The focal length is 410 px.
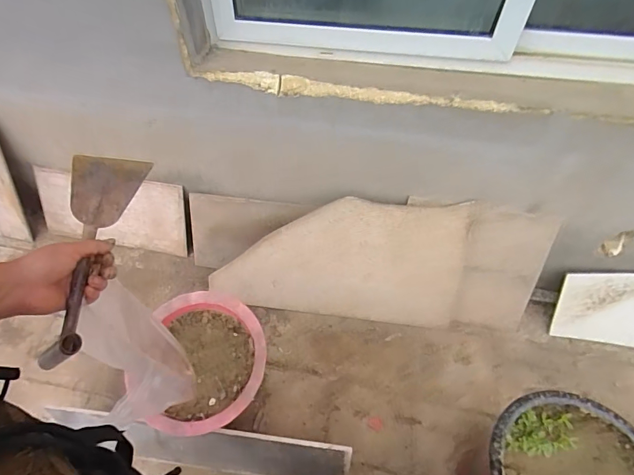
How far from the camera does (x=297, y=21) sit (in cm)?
95.1

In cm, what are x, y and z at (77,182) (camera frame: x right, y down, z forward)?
(-30.3, -7.0, 49.3)

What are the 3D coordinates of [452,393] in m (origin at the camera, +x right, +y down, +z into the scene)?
(0.401, 0.464, 1.337)

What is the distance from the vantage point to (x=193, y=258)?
149.6 centimetres

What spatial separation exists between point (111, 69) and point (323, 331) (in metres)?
1.00

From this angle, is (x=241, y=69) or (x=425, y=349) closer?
(x=241, y=69)

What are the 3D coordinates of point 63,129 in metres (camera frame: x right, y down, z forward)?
(-0.778, -0.331, 1.178)

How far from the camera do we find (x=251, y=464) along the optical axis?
114.2 cm

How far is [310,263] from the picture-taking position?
1331 millimetres

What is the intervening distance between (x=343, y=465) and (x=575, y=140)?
3.182ft

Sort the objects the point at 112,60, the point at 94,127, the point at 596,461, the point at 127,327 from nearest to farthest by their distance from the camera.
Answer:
the point at 127,327 → the point at 596,461 → the point at 112,60 → the point at 94,127

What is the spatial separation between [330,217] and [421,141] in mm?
341

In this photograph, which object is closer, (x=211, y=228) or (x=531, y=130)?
(x=531, y=130)

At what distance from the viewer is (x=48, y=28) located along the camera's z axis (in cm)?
100.0

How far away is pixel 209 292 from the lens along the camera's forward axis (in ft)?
3.66

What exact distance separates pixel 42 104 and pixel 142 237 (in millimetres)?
552

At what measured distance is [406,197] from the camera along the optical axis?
4.053 ft

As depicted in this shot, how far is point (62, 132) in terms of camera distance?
3.883 feet

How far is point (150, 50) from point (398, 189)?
2.496 ft

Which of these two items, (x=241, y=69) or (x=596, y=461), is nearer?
(x=596, y=461)

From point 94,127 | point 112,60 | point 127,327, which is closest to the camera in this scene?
point 127,327

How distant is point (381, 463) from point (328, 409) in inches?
7.65

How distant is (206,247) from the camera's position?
1.47m
